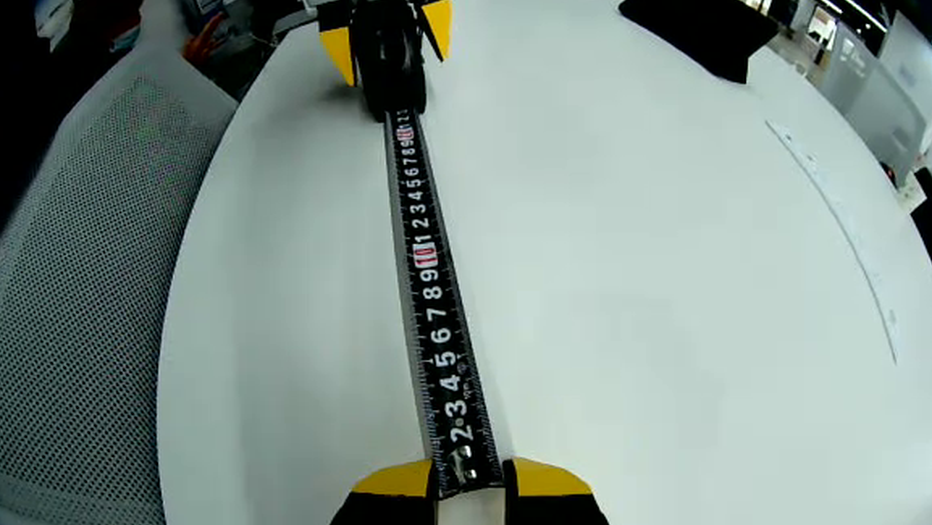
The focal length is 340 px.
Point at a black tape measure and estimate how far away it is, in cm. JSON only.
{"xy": [448, 390], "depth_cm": 12.8}
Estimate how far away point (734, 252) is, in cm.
16.4
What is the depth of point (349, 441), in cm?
12.9
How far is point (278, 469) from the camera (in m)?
0.12
